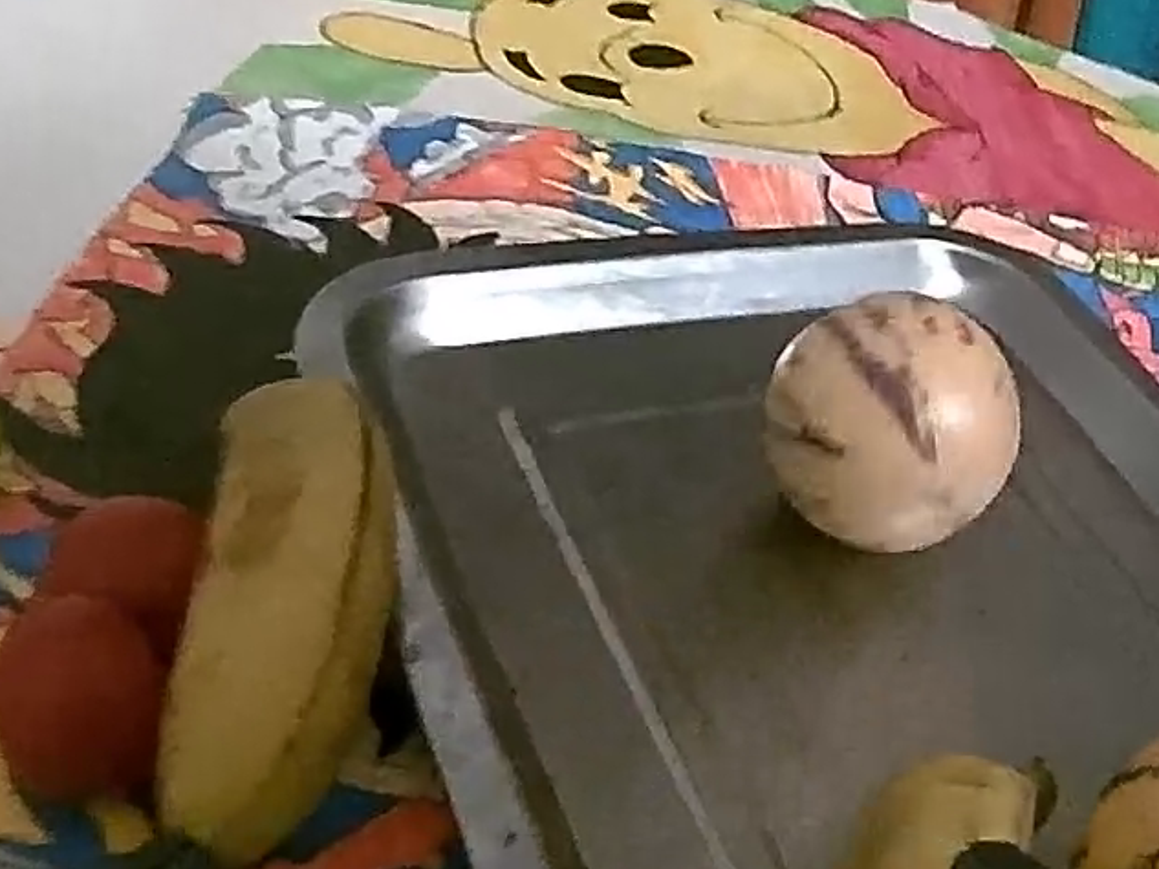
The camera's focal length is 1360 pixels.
check: width of the striped cream round melon < 3 cm? nope
Please determine how far apart the striped cream round melon at (892,421) and the shiny rectangular metal tray at (568,582) are. approx 7 cm
